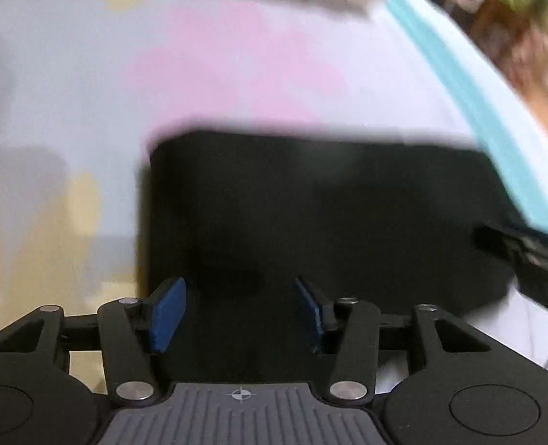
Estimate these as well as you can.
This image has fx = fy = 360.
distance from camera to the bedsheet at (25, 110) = 23.9 centimetres
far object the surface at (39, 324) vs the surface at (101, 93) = the surface at (101, 93)
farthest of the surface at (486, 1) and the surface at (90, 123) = the surface at (486, 1)
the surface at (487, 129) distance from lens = 43.8 centimetres
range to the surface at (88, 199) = 21.6 centimetres
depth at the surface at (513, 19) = 138.3 centimetres
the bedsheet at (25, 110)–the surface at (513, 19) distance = 213.3 centimetres
